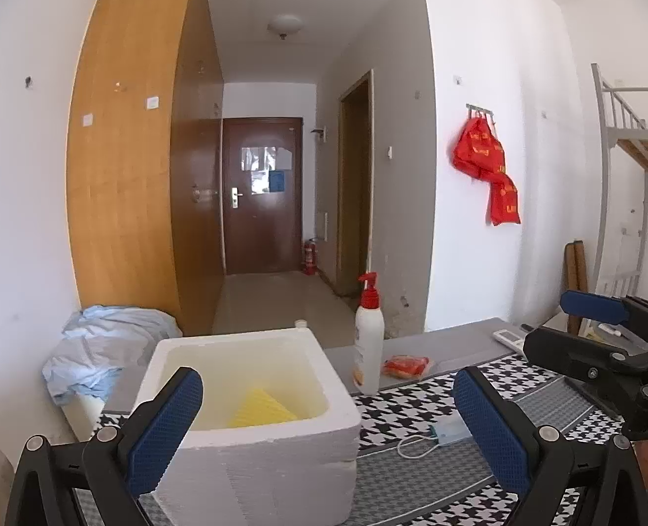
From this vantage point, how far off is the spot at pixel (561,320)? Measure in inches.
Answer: around 67.9 in
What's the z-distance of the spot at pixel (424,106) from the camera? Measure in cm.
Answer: around 142.9 cm
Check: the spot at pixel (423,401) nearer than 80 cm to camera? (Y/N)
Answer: Y
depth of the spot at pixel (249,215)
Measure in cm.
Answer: around 376.8 cm
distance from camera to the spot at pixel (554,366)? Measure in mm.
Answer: around 102 mm
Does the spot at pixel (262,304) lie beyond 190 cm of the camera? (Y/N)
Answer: Y
